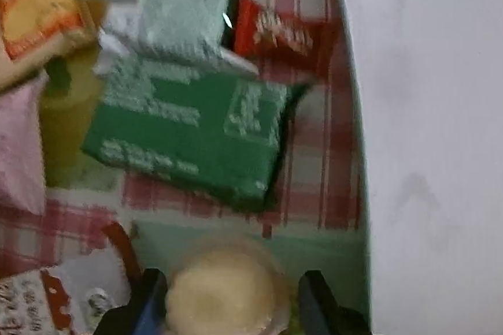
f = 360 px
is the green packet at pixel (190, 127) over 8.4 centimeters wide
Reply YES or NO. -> NO.
